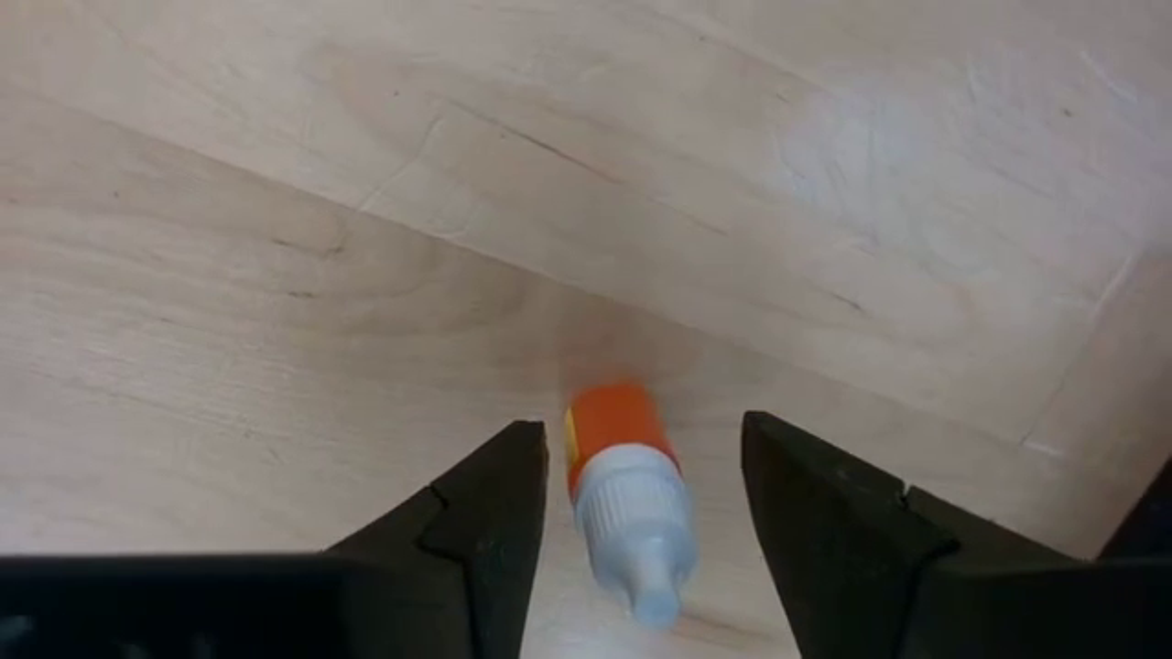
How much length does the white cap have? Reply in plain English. Looks like 2.6 centimetres.
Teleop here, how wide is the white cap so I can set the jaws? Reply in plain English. Best guess: 1.5 centimetres.
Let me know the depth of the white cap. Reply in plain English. Maybe 9.0 centimetres.
